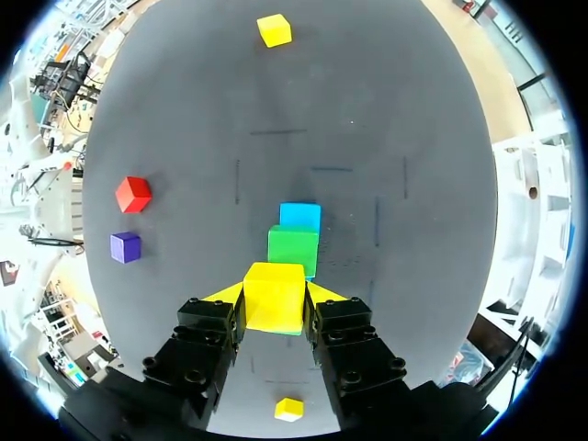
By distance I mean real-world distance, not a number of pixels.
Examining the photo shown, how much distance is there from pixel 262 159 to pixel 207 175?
2.26 inches

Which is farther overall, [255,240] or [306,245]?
[255,240]

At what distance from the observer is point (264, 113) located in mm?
170

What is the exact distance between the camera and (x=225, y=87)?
0.173 m

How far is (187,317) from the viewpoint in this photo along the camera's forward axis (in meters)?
0.062

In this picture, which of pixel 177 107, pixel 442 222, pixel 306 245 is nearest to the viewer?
pixel 306 245

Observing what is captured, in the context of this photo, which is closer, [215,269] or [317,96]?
[317,96]

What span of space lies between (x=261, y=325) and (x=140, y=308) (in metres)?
0.244

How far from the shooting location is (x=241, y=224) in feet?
0.585

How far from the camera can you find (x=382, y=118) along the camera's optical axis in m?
0.157

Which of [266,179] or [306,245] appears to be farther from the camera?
[266,179]

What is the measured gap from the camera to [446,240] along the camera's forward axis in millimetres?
154

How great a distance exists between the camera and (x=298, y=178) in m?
0.170

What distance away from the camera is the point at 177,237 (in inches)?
7.39

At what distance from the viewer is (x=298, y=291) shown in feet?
0.291

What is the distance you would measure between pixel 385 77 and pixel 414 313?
268 millimetres

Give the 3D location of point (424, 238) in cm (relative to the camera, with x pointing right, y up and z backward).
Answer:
(14.6, -2.5, -15.8)

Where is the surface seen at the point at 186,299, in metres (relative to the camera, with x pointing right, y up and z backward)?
(-0.111, -0.099, -0.192)

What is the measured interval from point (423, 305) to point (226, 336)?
21.6 centimetres

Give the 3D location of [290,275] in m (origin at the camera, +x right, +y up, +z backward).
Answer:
(0.005, -0.031, -0.097)

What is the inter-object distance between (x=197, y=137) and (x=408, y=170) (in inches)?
8.47

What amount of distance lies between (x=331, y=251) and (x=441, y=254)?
0.130m

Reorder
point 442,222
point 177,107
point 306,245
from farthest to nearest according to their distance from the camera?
1. point 177,107
2. point 442,222
3. point 306,245
